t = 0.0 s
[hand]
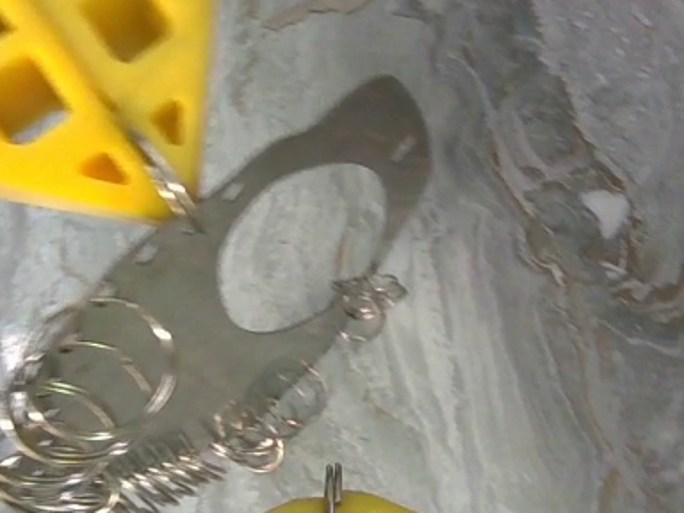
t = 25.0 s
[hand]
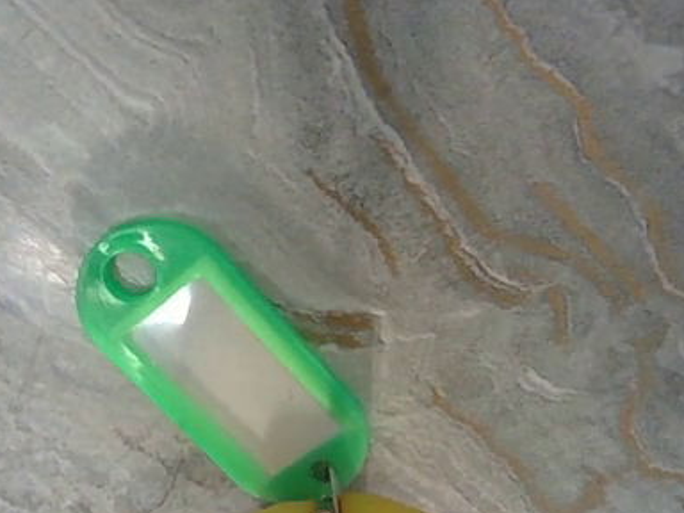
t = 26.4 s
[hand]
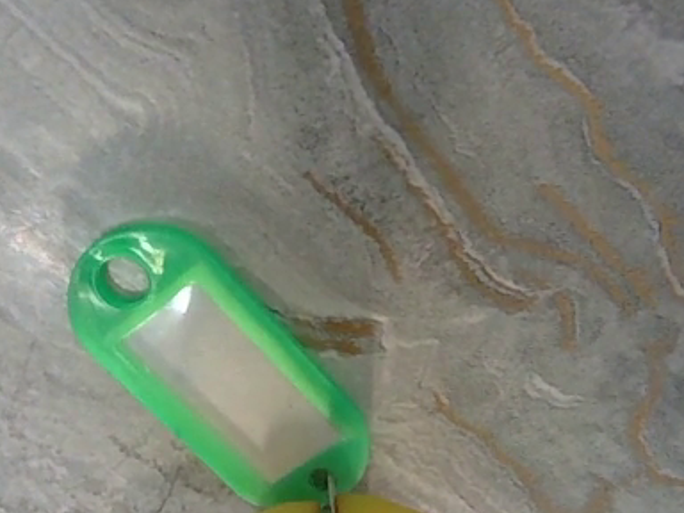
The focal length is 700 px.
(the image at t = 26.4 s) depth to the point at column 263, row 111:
0.082 m.
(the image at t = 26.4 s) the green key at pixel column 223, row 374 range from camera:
0.094 m.
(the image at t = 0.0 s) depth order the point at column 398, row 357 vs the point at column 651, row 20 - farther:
The point at column 651, row 20.
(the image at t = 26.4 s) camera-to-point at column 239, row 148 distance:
0.084 m.
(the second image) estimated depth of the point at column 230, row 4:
0.082 m.
